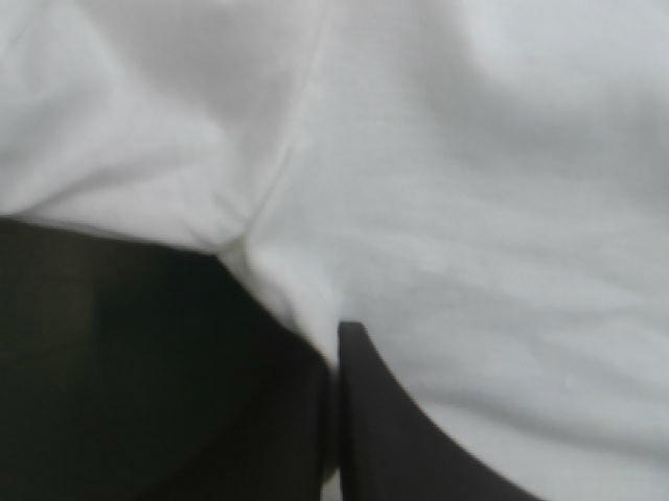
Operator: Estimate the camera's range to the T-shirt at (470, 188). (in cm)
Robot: 11.6 cm
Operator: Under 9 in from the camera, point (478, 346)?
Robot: yes
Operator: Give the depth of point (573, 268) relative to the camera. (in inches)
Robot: 4.8 in
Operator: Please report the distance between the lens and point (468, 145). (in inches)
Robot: 4.5 in
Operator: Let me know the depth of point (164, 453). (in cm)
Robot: 12.5 cm
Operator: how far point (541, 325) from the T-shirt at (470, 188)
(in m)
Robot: 0.037 m
